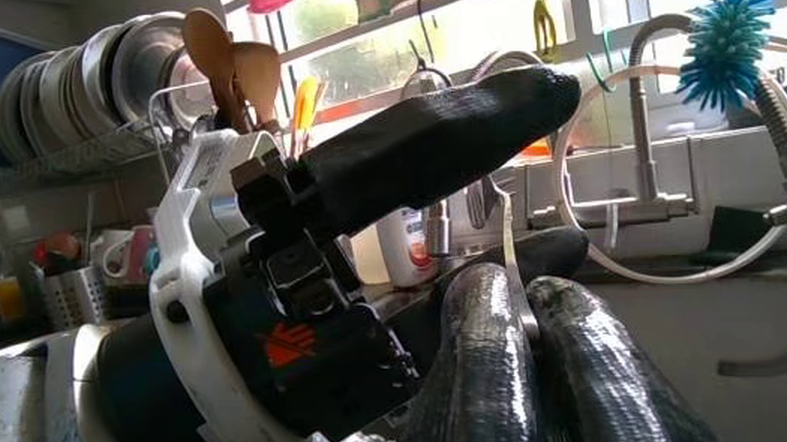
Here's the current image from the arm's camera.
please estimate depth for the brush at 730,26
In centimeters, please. Close to 43.0 cm.
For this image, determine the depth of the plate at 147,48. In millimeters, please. Looks like 833 mm.
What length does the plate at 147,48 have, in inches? It's about 6.2 in long.
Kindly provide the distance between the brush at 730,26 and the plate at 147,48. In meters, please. About 0.762 m.
